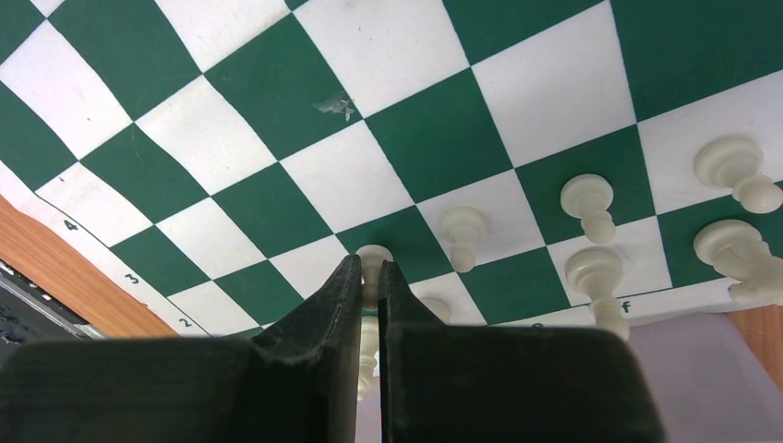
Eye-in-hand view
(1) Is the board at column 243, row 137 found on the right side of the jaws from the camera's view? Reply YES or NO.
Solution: NO
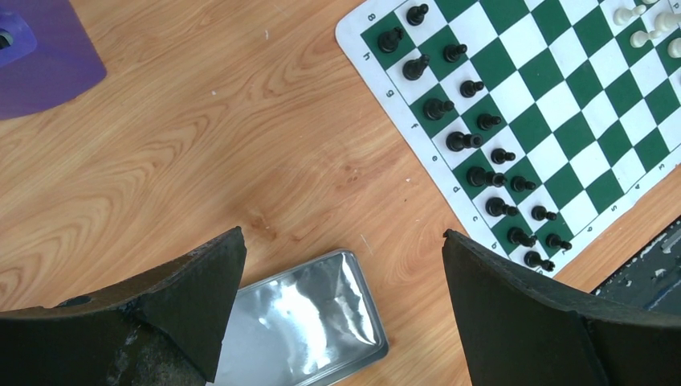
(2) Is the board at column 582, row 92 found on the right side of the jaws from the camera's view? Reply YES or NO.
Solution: YES
